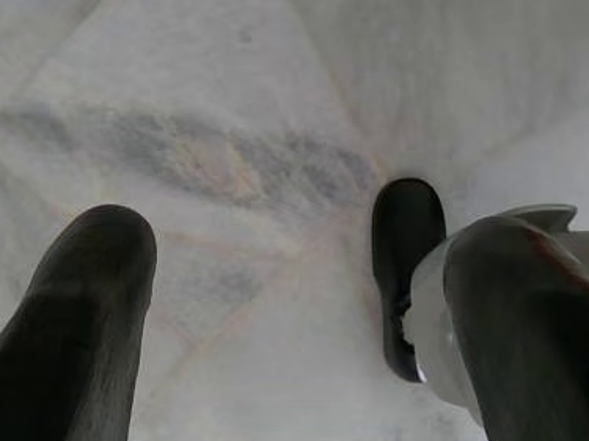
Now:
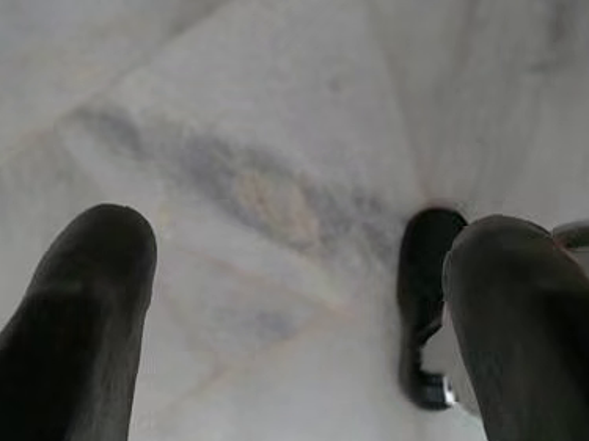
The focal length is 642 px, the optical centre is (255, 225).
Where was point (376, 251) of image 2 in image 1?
[321, 191]
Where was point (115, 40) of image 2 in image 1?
[21, 38]
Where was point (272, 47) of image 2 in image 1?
[177, 13]
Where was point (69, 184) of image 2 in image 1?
[5, 191]
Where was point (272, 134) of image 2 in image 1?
[195, 97]
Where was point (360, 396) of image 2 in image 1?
[337, 337]
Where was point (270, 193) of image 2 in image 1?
[206, 156]
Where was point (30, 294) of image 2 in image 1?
on the gripper
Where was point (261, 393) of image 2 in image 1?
[239, 357]
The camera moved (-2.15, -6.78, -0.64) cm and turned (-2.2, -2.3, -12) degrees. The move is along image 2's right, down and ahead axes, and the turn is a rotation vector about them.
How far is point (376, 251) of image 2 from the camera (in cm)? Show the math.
Match in image 1: (321, 191)
Lens distortion: small
With the camera's turn undone = (321, 191) rotated by (2.2, 2.3, 12) degrees = (355, 183)
Disparity in y = 183 - 251 = -68 px
Pixels from centre = 183 - 225 = -42 px
Depth = (focal length * move down - pixels from centre * move ahead) / disparity = (642 * (-6.78) - (-42) * (-0.64)) / (-68) = (-4352.76 - 26.88) / (-68) = -4379.64 / (-68) = 64.4 cm
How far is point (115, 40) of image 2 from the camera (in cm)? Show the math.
Match in image 1: (21, 38)
Lens distortion: small
With the camera's turn undone = (21, 38) rotated by (2.2, 2.3, 12) degrees = (93, -29)
Disparity in y = -29 - 40 = -69 px
Pixels from centre = -29 - 225 = -254 px
Depth = (focal length * move down - pixels from centre * move ahead) / disparity = (642 * (-6.78) - (-254) * (-0.64)) / (-69) = (-4352.76 - 162.56) / (-69) = -4515.32 / (-69) = 65.4 cm
